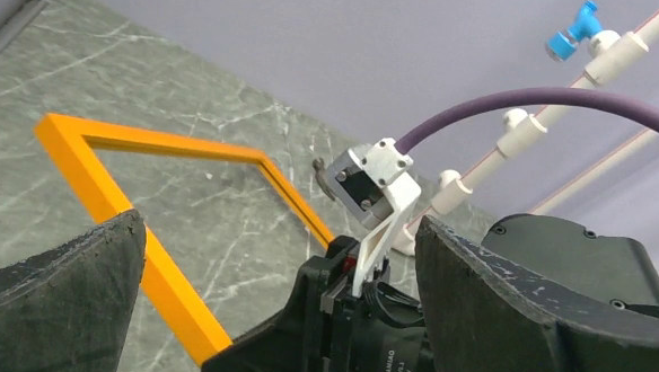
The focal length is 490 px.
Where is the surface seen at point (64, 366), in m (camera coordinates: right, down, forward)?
(-0.053, 0.037, 0.096)

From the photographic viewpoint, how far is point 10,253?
48.7 centimetres

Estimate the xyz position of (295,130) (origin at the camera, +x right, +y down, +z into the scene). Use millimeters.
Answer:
(-66, -106, 919)

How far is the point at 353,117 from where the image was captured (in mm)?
984

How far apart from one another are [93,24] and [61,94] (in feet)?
0.600

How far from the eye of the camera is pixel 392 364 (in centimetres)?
24.4

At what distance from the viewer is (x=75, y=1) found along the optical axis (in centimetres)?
76.7

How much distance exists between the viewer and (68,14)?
741 millimetres

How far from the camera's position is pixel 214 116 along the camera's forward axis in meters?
0.804

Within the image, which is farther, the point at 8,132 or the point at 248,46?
the point at 248,46

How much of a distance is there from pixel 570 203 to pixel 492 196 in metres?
0.179

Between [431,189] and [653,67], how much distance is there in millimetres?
467

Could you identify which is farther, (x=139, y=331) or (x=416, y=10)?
(x=416, y=10)

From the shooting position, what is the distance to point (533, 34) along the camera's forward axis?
33.65 inches

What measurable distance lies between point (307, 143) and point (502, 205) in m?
0.529

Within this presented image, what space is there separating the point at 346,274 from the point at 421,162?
84.1 centimetres

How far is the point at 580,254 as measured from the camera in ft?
0.627

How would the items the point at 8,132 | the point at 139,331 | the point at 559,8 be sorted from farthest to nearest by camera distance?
the point at 559,8 > the point at 8,132 > the point at 139,331

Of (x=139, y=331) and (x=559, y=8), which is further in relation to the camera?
(x=559, y=8)

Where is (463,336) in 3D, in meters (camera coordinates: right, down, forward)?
(0.029, 0.032, 0.108)

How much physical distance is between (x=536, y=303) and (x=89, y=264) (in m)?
0.090

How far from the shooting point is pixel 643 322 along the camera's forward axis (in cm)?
7.5

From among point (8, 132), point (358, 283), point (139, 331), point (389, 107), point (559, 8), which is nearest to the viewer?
point (358, 283)
